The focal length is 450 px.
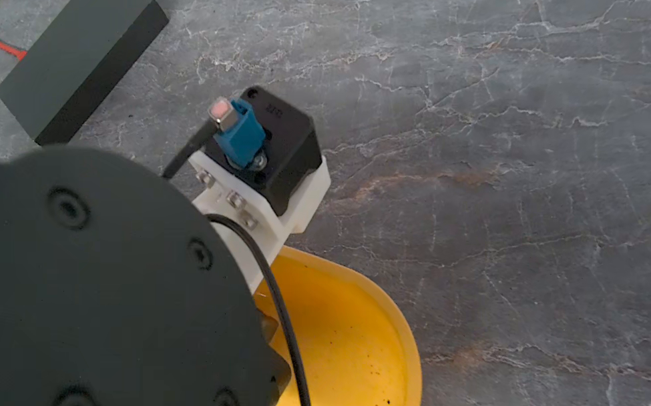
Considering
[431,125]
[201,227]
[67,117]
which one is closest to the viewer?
[201,227]

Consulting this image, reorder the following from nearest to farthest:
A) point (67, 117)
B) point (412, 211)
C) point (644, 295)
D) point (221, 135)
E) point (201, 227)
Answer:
1. point (201, 227)
2. point (221, 135)
3. point (644, 295)
4. point (412, 211)
5. point (67, 117)

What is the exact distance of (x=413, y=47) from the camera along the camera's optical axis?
13.38 inches

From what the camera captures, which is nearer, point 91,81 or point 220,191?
point 220,191

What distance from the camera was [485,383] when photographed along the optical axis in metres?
0.238

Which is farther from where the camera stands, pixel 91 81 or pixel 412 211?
pixel 91 81

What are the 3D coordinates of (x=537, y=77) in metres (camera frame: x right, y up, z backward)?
(0.126, 0.069, -0.307)

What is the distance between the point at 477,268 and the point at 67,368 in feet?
0.788

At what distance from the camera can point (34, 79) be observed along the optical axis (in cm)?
40.4

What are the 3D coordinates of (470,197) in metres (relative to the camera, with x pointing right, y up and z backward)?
(0.083, 0.002, -0.284)

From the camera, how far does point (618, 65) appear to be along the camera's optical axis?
0.975ft

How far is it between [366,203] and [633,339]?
5.96 inches

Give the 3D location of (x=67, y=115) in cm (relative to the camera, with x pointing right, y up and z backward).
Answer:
(-23.1, 7.4, -38.5)

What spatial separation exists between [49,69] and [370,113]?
0.993ft

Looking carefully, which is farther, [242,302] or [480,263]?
[480,263]

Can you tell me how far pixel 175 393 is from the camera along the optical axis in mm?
69

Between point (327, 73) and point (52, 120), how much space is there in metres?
0.242

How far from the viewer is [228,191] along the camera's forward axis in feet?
0.514

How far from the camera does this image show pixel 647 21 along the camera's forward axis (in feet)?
1.000

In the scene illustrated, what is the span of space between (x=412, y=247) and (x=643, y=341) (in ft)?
0.381

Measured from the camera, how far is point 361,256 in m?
0.284

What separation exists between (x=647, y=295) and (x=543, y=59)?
0.471ft

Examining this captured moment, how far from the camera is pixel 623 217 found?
260 millimetres
